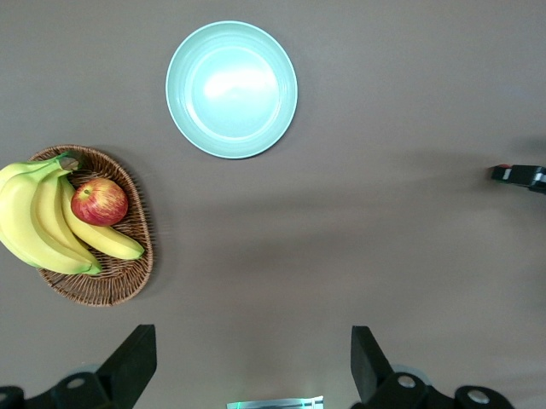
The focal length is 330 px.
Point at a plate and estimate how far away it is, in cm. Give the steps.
Location: (232, 85)
Edge pixels: (183, 41), (279, 137)
Size in the image = √((279 − 183)² + (137 − 41)²) = 136 px
Physical size ≈ 19.7 cm
Distance from the camera = focal length × physical size / size in the image = 330 × 19.7 / 136 = 47.8 cm
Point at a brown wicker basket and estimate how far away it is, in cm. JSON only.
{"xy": [122, 279], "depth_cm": 58.3}
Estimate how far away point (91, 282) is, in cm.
58.7
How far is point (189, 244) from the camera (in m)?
0.58
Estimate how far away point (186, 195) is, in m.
0.56
